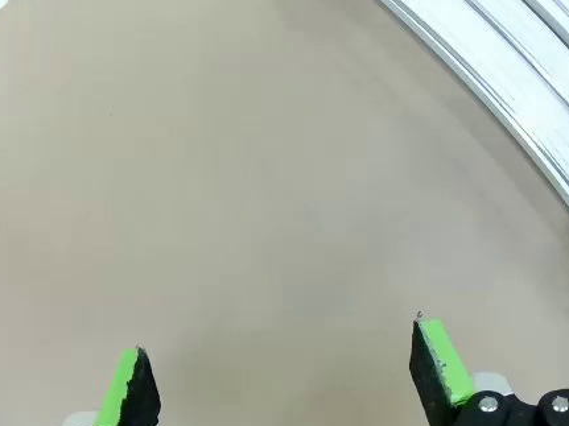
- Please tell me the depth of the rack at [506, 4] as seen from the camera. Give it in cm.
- The camera is 24.2 cm from the rack at [506, 4].
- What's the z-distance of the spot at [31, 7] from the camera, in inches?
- Around 11.3 in.
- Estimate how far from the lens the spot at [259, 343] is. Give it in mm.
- It's about 246 mm away.
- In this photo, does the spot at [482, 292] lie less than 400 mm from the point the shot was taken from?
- yes
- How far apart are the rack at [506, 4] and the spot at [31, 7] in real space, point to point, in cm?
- The distance is about 31.6 cm.
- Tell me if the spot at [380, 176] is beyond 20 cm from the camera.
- yes
